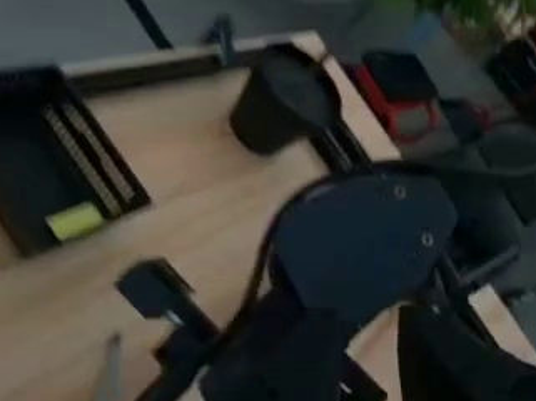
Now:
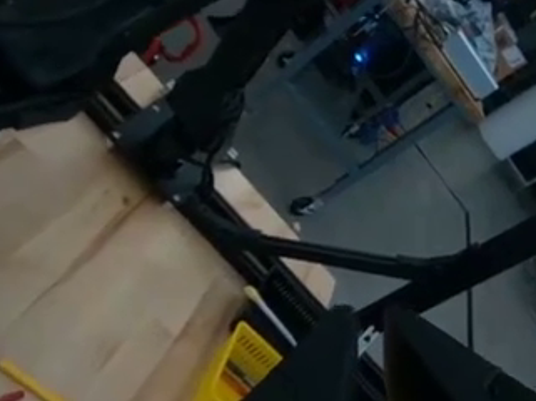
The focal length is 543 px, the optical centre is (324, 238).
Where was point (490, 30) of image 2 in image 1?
out of view
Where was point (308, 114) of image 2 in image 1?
hidden
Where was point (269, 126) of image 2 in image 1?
hidden
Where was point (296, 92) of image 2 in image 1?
hidden
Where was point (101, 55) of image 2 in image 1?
moved
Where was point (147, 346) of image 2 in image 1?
out of view
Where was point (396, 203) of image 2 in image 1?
out of view
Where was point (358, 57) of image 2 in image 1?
out of view
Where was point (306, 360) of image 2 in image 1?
on the gripper
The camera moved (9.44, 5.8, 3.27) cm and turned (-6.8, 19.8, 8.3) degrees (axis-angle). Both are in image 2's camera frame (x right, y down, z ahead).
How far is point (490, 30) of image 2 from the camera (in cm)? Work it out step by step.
Match in image 1: out of view, so can't triangulate
Depth ≈ 243.9 cm
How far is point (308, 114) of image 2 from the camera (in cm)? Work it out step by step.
Match in image 1: hidden, so can't triangulate
Depth ≈ 338.0 cm
